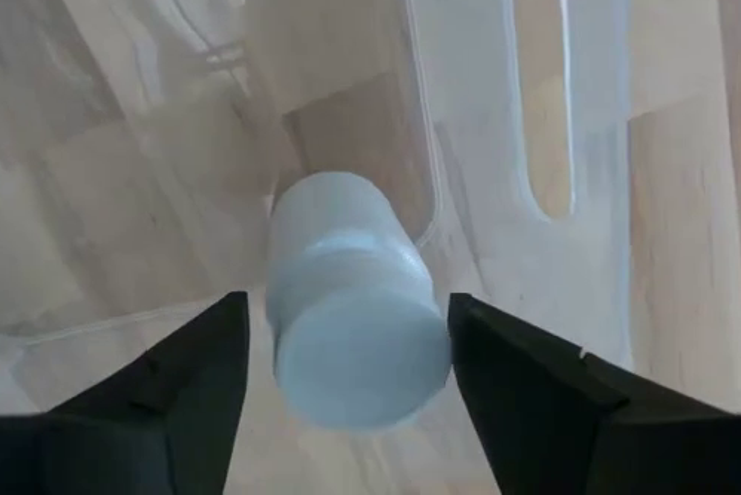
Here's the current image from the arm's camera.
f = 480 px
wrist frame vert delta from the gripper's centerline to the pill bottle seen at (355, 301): up: 0.5 inches
